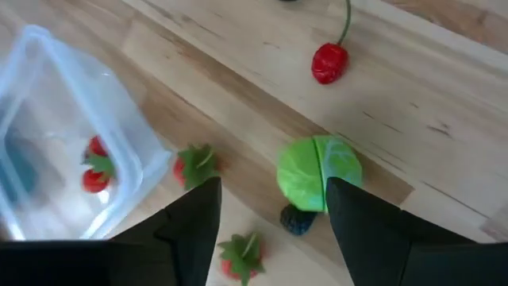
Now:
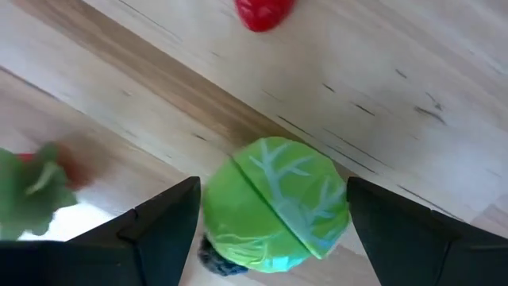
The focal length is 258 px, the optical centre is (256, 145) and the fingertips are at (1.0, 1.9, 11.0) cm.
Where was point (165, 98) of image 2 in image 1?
[270, 121]
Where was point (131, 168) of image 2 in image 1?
[247, 163]
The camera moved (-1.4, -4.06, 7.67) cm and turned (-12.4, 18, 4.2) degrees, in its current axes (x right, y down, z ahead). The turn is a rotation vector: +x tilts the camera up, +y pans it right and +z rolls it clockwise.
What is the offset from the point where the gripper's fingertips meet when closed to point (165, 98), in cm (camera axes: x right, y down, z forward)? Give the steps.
In image 1: (270, 121)
Lens distortion: small
Corrected for the turn = (270, 121) rotated by (12.4, -18, -4.2) degrees = (182, 62)
Shift in y = 62 - 98 = -36 px
Pixels from centre = 62 - 145 = -83 px
Depth = (focal length * move down - pixels from centre * move ahead) / shift = (258 * (-4.06) - (-83) * 7.67) / (-36) = (-1047.48 - (-636.61)) / (-36) = -410.87 / (-36) = 11.4 cm
Right of the camera = (x - centre x) * depth / focal length = (165 - 256) * 11.4 / 258 = -4.0 cm
Down from the camera = (y - centre y) * depth / focal length = (98 - 145) * 11.4 / 258 = -2.1 cm
Offset = (right, down, depth) - fingertips = (-4.0, -2.1, 11.4) - (1.0, 1.9, 11.0) = (-5.0, -4.0, 0.4) cm
Would closing now pinch that exact spot? no
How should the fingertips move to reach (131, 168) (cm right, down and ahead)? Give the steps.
In image 1: (247, 163)
Lens distortion: small
Corrected for the turn = (247, 163) rotated by (12.4, -18, -4.2) degrees = (161, 110)
Shift in y = 110 - 168 = -58 px
Pixels from centre = 110 - 145 = -35 px
Depth = (focal length * move down - pixels from centre * move ahead) / shift = (258 * (-4.06) - (-35) * 7.67) / (-58) = (-1047.48 - (-268.45)) / (-58) = -779.03 / (-58) = 13.4 cm
Right of the camera = (x - centre x) * depth / focal length = (131 - 256) * 13.4 / 258 = -6.5 cm
Down from the camera = (y - centre y) * depth / focal length = (168 - 145) * 13.4 / 258 = 1.2 cm
Offset = (right, down, depth) - fingertips = (-6.5, 1.2, 13.4) - (1.0, 1.9, 11.0) = (-7.5, -0.7, 2.4) cm
Would closing now pinch that exact spot? no
